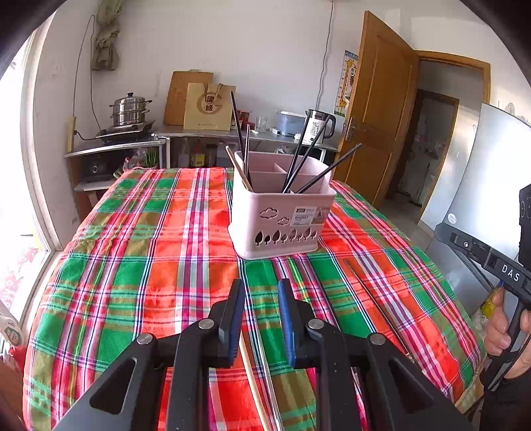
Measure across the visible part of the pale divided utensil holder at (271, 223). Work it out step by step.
Real size ~ 17.4 cm
Edge pixels: (277, 256), (288, 154)
Size in pixels = sqrt((288 - 277)**2 + (256 - 154)**2) = 103 px
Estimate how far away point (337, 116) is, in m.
1.560
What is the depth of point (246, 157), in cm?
25.8
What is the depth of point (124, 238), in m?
0.286
